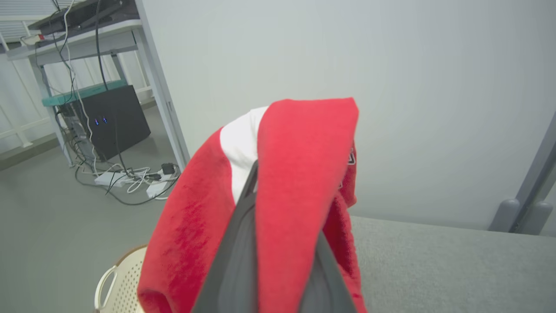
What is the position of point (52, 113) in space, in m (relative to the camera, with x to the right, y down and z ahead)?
(-1.524, -0.260, 1.356)

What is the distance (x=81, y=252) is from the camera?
2.748ft

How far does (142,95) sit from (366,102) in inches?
132.49

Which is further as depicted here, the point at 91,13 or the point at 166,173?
the point at 166,173

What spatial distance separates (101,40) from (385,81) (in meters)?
1.070

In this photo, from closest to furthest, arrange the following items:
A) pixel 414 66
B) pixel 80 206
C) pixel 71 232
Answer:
pixel 414 66
pixel 71 232
pixel 80 206

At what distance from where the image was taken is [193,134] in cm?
72.8

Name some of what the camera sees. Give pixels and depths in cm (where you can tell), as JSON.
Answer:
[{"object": "garment", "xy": [304, 174]}, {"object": "white perforated basket", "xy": [122, 278], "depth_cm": 57.9}, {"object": "black box", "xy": [117, 121], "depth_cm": 157.9}]

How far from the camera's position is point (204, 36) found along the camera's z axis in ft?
1.807

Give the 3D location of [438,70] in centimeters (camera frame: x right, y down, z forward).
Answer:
(33.4, -17.0, 43.1)

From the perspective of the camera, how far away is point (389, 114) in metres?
0.501

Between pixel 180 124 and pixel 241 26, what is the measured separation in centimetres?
39.2

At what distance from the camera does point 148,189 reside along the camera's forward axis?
1.134m

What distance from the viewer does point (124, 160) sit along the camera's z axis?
1.516 m

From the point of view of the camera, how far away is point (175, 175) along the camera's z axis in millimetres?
1190

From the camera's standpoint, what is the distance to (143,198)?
43.32 inches

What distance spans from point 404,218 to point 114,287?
2.719 ft

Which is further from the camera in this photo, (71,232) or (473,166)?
(71,232)
